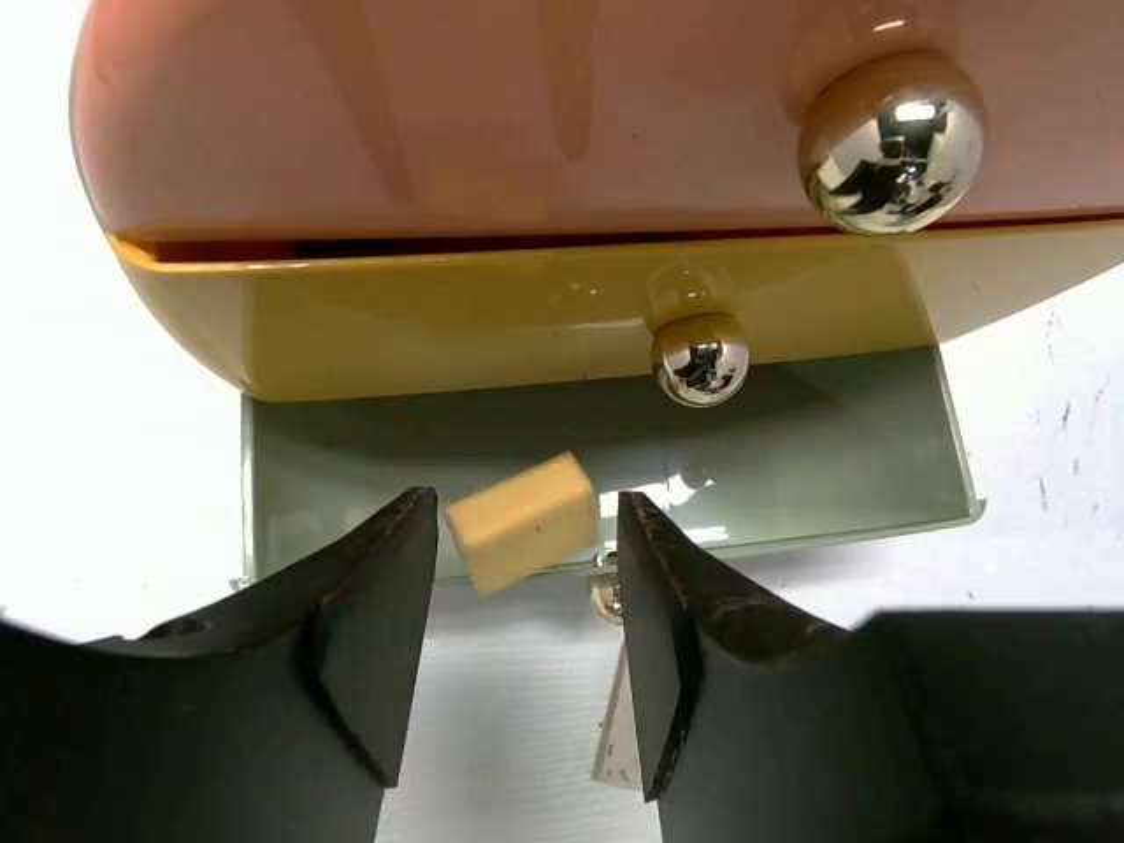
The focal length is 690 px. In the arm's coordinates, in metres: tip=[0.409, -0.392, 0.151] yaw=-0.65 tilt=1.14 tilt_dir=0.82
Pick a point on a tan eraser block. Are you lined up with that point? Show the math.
Tan eraser block: pixel (522, 517)
Going straight down, the gripper lands at: (524, 505)
Gap right in the picture ≈ 0.000 m
Gap up in the picture ≈ -0.003 m
Picture right, in the arm's axes = (cos(yaw), sin(yaw)) = (cos(-0.65), sin(-0.65)) = (0.796, -0.605)
Picture up, in the arm's axes = (-sin(yaw), cos(yaw)) = (0.605, 0.796)
Move = gap right × picture right + gap up × picture up = 0.000 × (0.796, -0.605) + (-0.003) × (0.605, 0.796) = (-0.002, -0.002) m
Goal = tip + move = (0.409, -0.392) + (-0.002, -0.002) = (0.407, -0.394) m
Length of the move = √((-0.002)² + (-0.002)²) = 0.003 m
Lined up (within 0.02 m)? 0.003 < 0.02, so yes
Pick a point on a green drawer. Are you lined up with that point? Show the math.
Green drawer: pixel (352, 475)
Going straight down, the gripper lands at: (524, 505)
Gap right in the picture ≈ -0.039 m
Gap up in the picture ≈ 0.013 m
Picture right, in the arm's axes = (cos(yaw), sin(yaw)) = (cos(-0.65), sin(-0.65)) = (0.796, -0.605)
Picture up, in the arm's axes = (-sin(yaw), cos(yaw)) = (0.605, 0.796)
Move = gap right × picture right + gap up × picture up = -0.039 × (0.796, -0.605) + 0.013 × (0.605, 0.796) = (-0.023, 0.034) m
Goal = tip + move = (0.409, -0.392) + (-0.023, 0.034) = (0.386, -0.358) m
Length of the move = √((-0.023)² + 0.034²) = 0.041 m
Lined up (within 0.02 m)? 0.041 ≥ 0.02, so no
